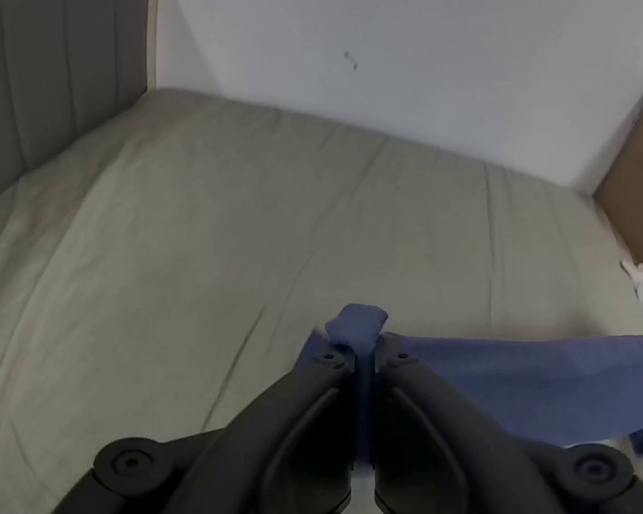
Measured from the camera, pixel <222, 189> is 52 centimeters away.
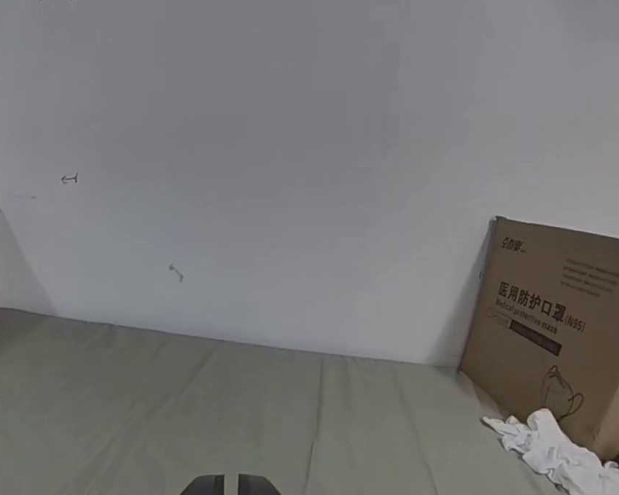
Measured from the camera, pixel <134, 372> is 79 centimeters away.
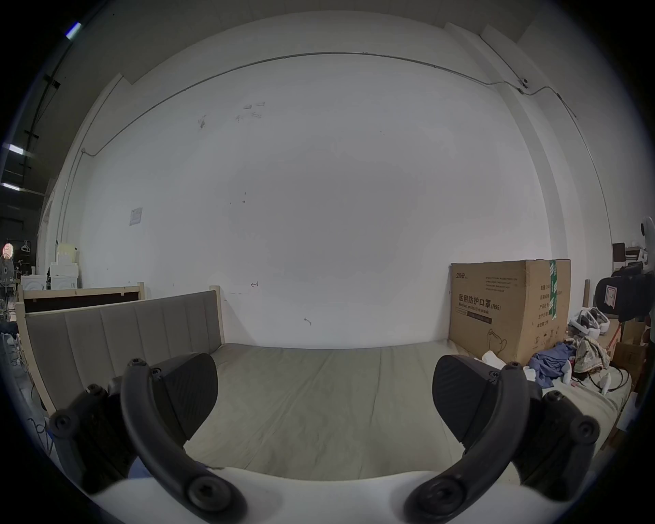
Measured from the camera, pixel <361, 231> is 114 centimeters away.
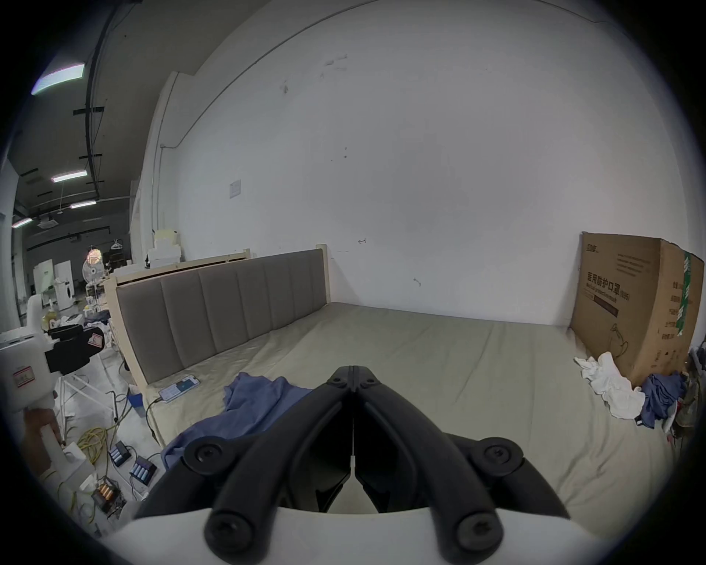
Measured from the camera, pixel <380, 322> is 102 centimeters away.
